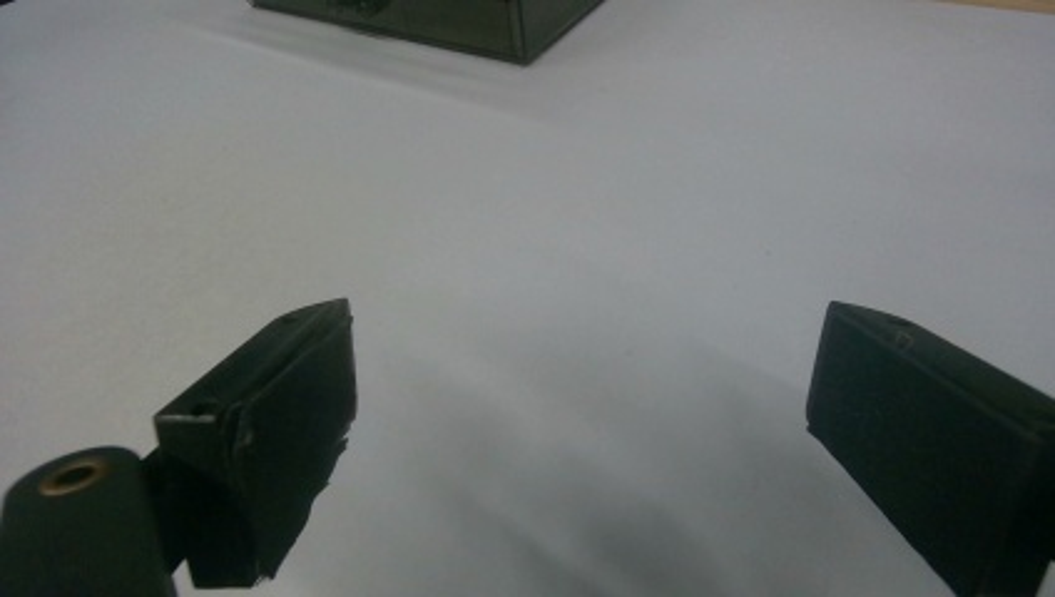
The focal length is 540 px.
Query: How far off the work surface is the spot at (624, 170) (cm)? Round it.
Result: 0 cm.
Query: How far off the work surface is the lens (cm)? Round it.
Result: 14 cm.
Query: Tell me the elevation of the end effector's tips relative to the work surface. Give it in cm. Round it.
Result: 5 cm.
